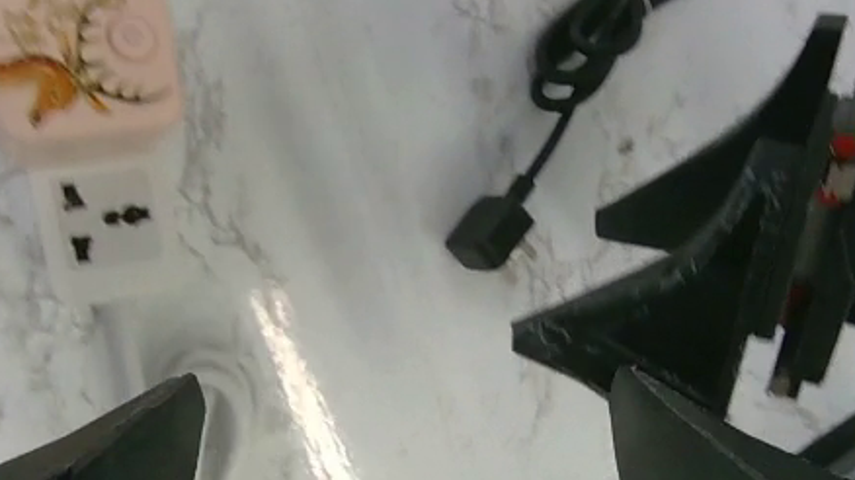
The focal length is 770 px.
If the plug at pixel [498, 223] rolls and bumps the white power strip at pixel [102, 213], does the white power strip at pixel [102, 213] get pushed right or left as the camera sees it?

left

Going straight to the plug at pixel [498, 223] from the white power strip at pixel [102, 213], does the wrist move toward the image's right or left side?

right

